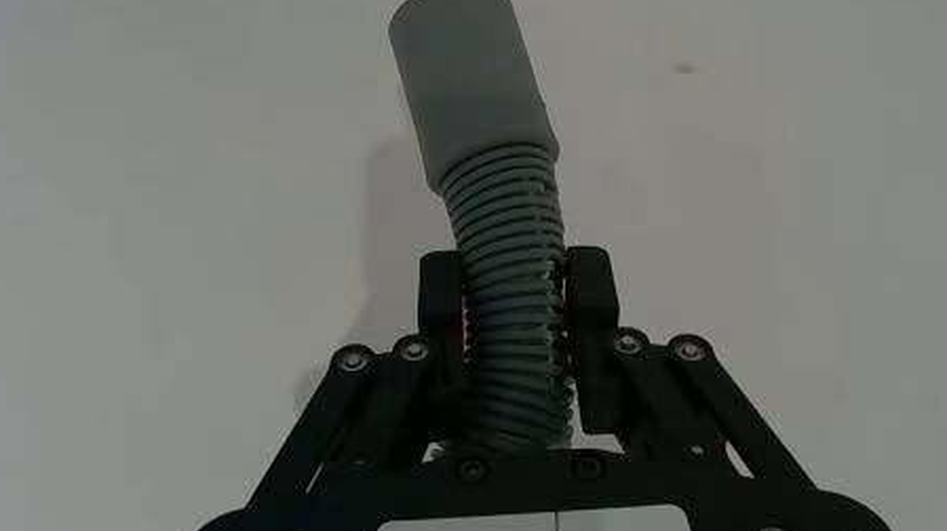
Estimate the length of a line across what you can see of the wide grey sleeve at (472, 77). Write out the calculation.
Actual size ≈ 2.7 cm
Endpoints: (406, 99), (530, 60)
Size in pixels = sqrt((530 - 406)^2 + (99 - 60)^2) = 130 px
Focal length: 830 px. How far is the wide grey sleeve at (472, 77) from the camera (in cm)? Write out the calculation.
Depth = focal length * actual size / size in pixels = 830 * 2.7 / 130 = 17.2 cm
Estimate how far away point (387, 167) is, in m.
0.249
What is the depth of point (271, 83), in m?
0.259
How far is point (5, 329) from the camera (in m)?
0.213
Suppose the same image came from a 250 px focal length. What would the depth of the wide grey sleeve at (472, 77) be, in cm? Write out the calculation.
Depth = focal length * actual size / size in pixels = 250 * 2.7 / 130 = 5.2 cm
